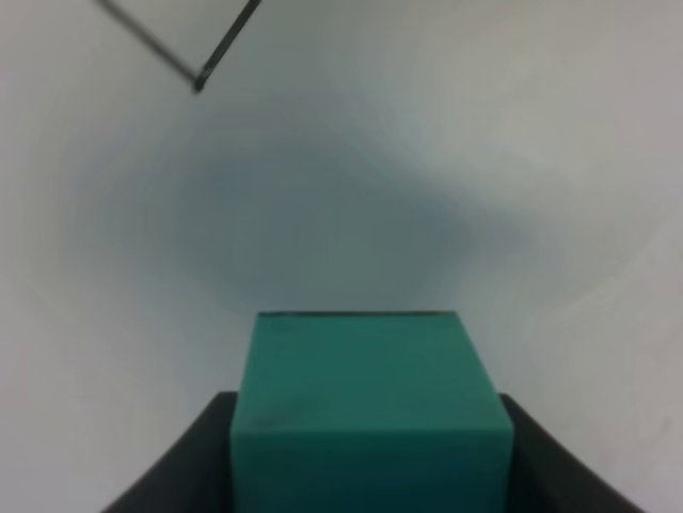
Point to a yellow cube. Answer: Not in the image
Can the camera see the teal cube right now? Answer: Yes
